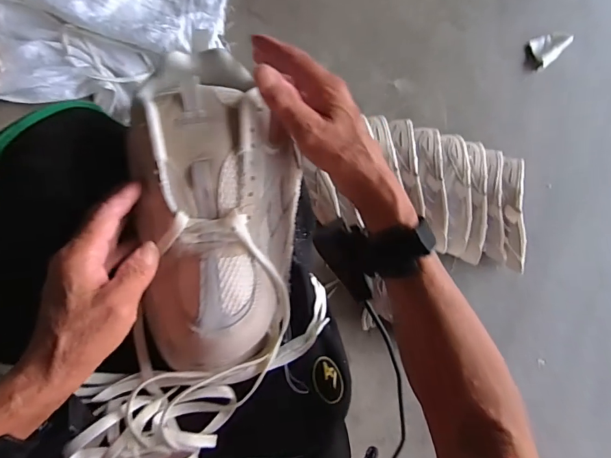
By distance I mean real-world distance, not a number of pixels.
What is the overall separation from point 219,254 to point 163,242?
0.05 m

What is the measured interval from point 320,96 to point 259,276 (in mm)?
145

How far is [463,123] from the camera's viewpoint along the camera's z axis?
101.2 cm

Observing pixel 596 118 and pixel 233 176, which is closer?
pixel 233 176

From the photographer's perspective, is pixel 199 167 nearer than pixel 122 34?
Yes

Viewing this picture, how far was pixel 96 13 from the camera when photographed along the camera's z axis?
0.82 meters

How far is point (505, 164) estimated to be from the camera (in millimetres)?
860

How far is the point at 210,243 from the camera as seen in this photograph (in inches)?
12.78

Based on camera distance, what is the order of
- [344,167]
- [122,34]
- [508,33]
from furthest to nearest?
[508,33] → [122,34] → [344,167]

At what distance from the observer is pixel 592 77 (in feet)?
3.57

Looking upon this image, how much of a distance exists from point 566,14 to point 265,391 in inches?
45.71

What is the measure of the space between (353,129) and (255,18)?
702mm

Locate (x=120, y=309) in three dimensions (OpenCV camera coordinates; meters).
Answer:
(-0.114, 0.050, 0.268)

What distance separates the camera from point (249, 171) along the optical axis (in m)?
0.32

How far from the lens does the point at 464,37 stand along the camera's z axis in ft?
3.28

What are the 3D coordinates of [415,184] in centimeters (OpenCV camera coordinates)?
(21.0, -8.4, 82.6)

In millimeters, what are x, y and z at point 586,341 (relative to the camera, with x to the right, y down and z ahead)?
(703, 280, 1082)

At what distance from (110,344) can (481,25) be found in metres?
1.06

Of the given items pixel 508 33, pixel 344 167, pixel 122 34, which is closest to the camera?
pixel 344 167

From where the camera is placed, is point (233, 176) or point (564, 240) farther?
point (564, 240)

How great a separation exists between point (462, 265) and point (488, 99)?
402 millimetres

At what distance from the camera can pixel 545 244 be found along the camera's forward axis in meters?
1.07

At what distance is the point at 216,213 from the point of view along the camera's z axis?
0.32m
